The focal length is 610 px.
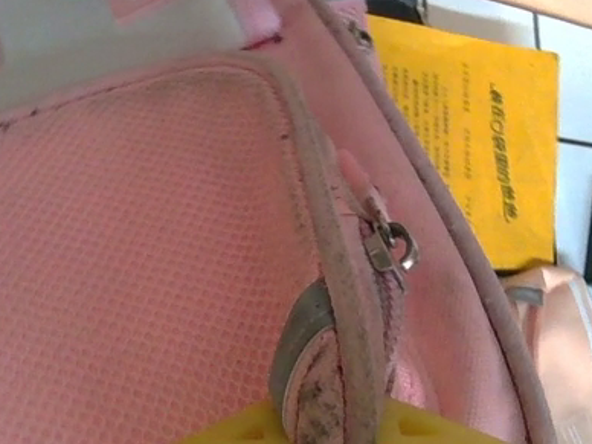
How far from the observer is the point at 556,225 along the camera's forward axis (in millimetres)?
418

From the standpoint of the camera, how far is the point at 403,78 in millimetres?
348

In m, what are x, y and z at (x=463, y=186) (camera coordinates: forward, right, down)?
(0.362, 0.101, -0.021)

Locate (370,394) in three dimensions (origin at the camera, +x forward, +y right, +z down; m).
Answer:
(0.077, 0.009, 0.022)

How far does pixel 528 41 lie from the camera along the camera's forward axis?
17.20 inches

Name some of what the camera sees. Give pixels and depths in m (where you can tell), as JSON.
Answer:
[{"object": "book", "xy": [475, 133], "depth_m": 0.368}, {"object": "backpack", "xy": [93, 301]}]

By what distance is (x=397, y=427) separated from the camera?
0.080 m

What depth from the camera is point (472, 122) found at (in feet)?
1.207

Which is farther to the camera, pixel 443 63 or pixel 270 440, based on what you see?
pixel 443 63

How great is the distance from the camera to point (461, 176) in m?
0.363

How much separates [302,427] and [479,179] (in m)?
0.316

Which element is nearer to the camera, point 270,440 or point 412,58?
point 270,440

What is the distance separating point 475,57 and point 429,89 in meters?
0.043

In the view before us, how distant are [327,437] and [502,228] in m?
0.324

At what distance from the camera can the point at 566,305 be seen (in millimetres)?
380

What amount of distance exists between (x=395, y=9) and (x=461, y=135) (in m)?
0.090

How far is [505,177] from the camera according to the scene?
0.376 m
